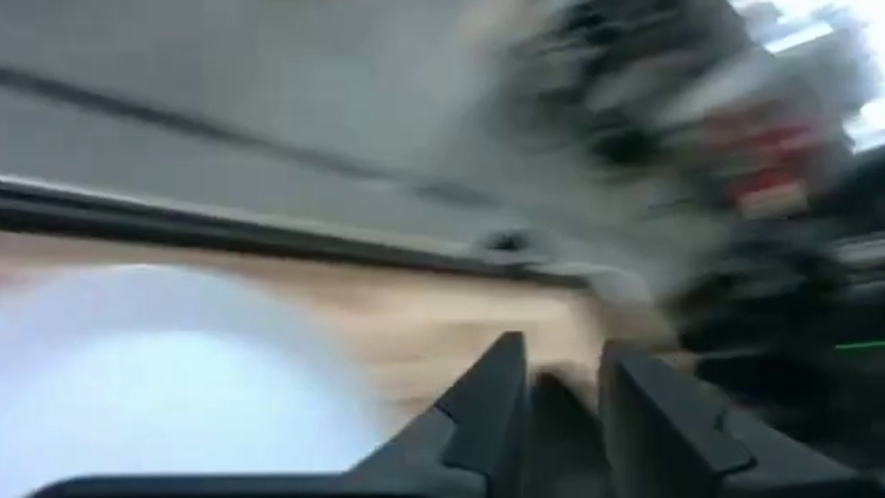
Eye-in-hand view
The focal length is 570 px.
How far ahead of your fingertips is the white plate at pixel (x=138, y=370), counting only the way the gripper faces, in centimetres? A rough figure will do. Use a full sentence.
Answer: Along the tool axis, the white plate at pixel (x=138, y=370) sits beyond the tool tip by 19 cm.
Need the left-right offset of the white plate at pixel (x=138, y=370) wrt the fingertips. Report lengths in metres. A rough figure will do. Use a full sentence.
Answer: To be in line with the white plate at pixel (x=138, y=370), the fingertips should slide 0.23 m left.
